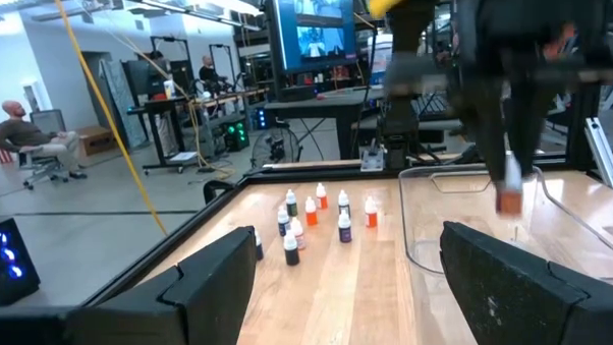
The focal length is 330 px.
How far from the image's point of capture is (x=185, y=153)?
13.777ft

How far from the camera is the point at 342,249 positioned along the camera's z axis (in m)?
0.474

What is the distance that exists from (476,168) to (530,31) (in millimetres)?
535

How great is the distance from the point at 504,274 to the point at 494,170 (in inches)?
7.80

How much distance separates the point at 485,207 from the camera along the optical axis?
545 mm

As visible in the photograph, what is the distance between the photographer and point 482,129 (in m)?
0.241

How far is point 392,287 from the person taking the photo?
379 millimetres

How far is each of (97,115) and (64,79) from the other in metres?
0.640

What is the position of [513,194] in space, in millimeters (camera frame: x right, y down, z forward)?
(156, 17, 243)

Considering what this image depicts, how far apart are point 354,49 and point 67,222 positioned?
2.918 m

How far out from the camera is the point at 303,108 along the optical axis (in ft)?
3.992

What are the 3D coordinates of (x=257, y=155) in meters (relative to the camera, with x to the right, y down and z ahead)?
(-0.548, -0.193, 3.699)

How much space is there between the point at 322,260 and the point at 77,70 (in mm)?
6075

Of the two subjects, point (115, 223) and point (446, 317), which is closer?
point (446, 317)

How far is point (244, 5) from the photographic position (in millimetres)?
4971

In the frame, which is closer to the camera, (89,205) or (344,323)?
(344,323)

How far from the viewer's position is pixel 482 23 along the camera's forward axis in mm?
234

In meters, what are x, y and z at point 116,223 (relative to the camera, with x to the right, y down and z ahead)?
(-1.589, 0.426, 2.782)

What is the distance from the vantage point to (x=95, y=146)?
512.8 cm

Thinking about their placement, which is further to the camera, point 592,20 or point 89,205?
point 89,205

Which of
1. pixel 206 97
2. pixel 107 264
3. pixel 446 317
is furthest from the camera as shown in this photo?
pixel 206 97

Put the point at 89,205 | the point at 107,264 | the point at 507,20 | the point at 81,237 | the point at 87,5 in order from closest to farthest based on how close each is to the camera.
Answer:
the point at 507,20 → the point at 107,264 → the point at 81,237 → the point at 89,205 → the point at 87,5

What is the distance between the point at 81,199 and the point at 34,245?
1061mm
